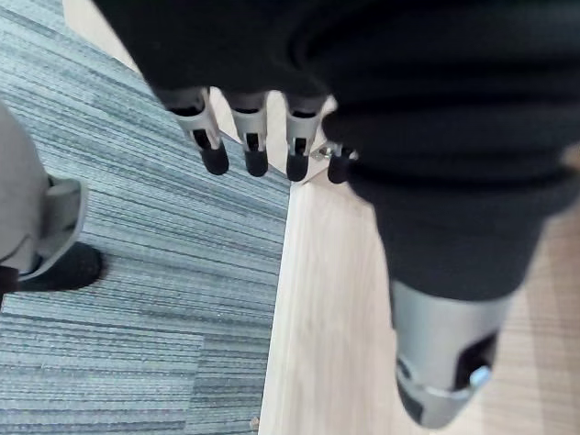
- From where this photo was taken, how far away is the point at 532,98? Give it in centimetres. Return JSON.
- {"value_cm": 3.4}
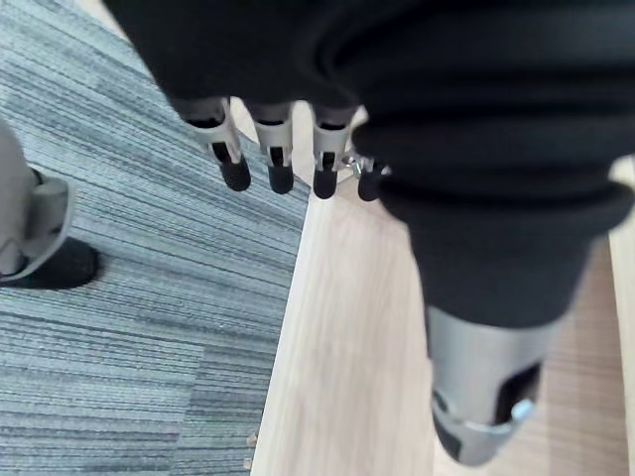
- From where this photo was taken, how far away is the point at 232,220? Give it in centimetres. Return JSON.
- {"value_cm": 49.8}
